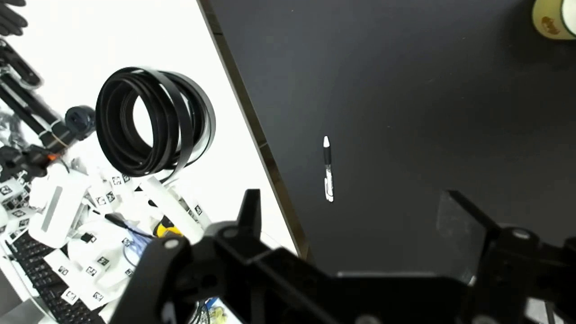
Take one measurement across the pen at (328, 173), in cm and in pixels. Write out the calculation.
Physical size ≈ 13.1 cm
Endpoints: (327, 136), (329, 201)
Size in pixels = √((329 − 327)² + (201 − 136)²) = 65 px
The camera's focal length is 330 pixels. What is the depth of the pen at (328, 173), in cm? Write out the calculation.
Distance from the camera = focal length × physical size ÷ size in pixels = 330 × 13.1 ÷ 65 = 66.5 cm
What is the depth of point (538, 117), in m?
0.547
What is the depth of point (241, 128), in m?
0.657
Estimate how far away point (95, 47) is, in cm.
64.3
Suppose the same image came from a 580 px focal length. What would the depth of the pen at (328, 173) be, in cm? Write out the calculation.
Distance from the camera = focal length × physical size ÷ size in pixels = 580 × 13.1 ÷ 65 = 116.9 cm
